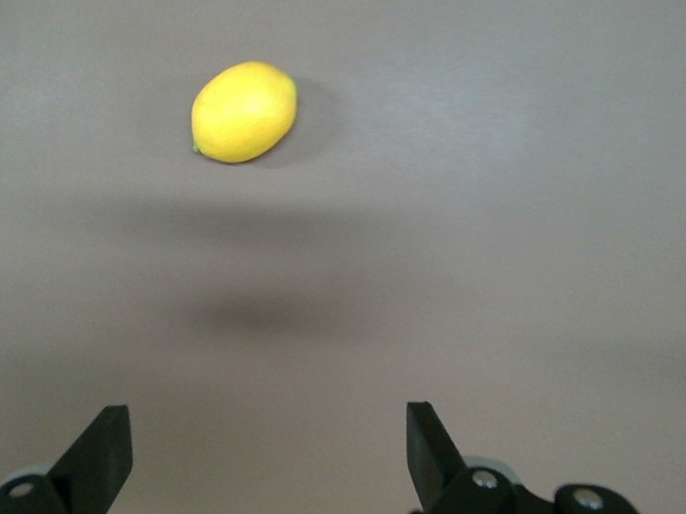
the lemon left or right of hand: left
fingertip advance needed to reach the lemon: 6.3 in
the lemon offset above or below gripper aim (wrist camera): up: 4.9 in
